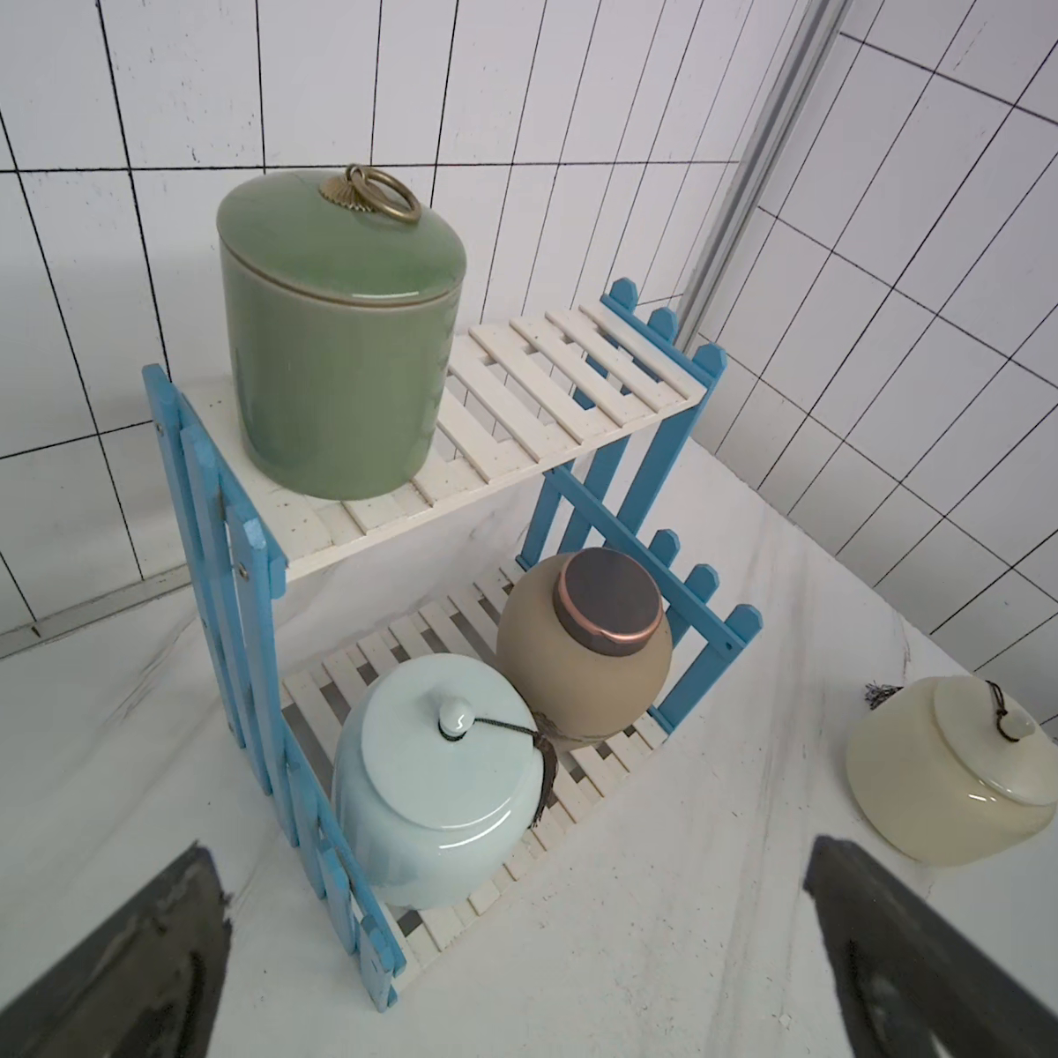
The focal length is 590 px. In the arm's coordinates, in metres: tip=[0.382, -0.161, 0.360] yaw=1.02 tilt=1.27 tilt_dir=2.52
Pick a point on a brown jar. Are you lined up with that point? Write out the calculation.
Brown jar: at (584, 633)
Spot straight below the gripper: below the image
Offset right in the image ≈ 0.094 m
Offset up in the image ≈ 0.187 m
Image right, in the arm's axes = (cos(yaw), sin(yaw)) = (cos(1.02), sin(1.02)) = (0.523, 0.852)
Image up, in the arm's axes = (-sin(yaw), cos(yaw)) = (-0.852, 0.523)
Move = offset right × image right + offset up × image up = 0.094 × (0.523, 0.852) + 0.187 × (-0.852, 0.523) = (-0.110, 0.178) m
Target = tip + move = (0.382, -0.161) + (-0.110, 0.178) = (0.272, 0.017) m
Distance to move = √((-0.110)² + 0.178²) = 0.209 m
Lined up (within 0.02 m)? 0.209 ≥ 0.02, so no
